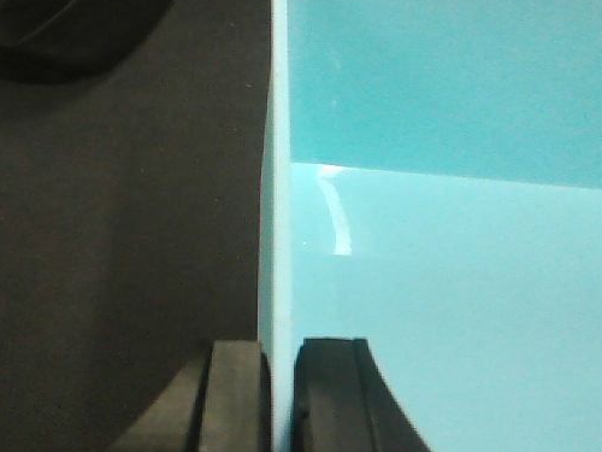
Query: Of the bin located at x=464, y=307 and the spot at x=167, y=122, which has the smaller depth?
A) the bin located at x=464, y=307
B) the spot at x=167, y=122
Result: A
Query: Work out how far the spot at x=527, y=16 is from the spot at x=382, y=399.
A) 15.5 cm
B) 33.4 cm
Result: A
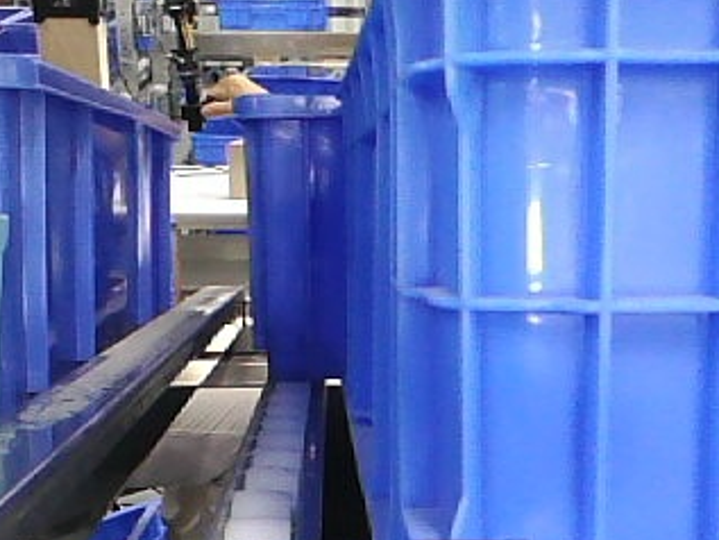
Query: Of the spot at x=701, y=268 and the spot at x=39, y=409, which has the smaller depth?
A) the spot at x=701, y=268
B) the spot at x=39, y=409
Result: A
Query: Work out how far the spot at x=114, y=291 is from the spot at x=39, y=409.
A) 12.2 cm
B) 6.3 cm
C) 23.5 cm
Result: C
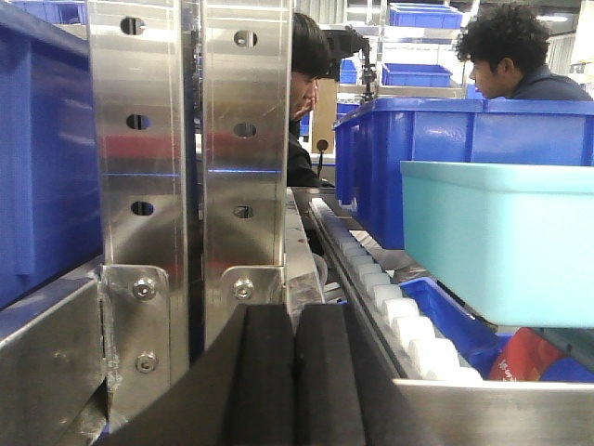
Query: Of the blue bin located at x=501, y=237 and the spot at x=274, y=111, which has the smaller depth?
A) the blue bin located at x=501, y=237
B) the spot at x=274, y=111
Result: B
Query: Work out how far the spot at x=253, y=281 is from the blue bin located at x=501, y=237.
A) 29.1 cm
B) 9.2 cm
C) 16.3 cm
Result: C
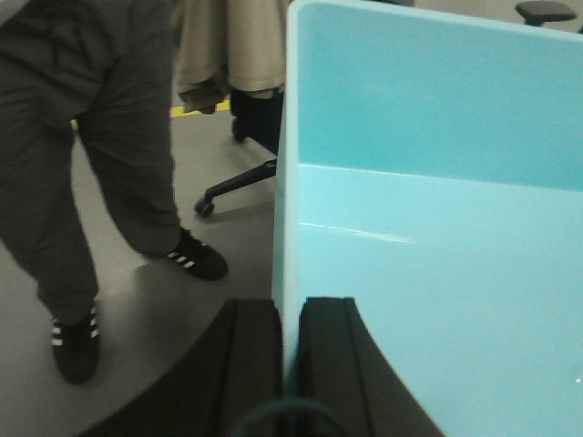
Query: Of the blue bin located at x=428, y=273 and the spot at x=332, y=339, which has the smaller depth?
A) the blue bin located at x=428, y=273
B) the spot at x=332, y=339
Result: B
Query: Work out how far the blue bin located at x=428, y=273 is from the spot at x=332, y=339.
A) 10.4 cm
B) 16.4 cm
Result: B
